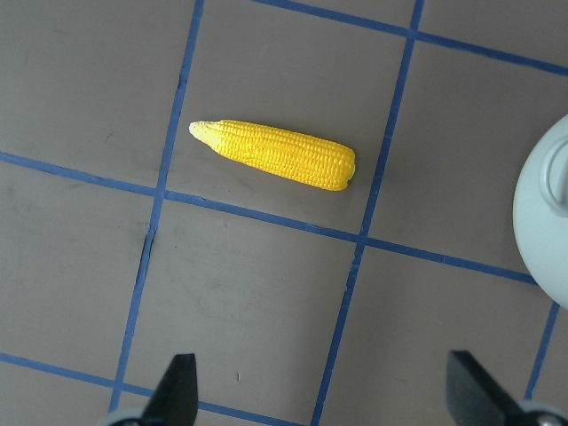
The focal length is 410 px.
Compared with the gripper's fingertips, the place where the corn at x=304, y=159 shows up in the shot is higher.
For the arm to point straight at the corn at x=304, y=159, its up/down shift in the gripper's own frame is 8.6 cm up.
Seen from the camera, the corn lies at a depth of 42.5 cm.
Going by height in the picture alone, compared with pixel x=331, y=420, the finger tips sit higher.
